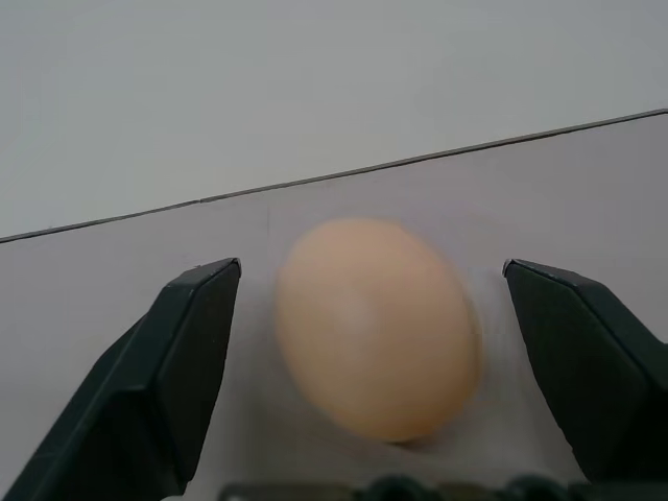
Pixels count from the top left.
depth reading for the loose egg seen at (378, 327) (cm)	7.7
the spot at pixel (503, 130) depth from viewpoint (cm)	14.6
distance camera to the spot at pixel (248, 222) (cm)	12.8
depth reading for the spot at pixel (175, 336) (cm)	6.4
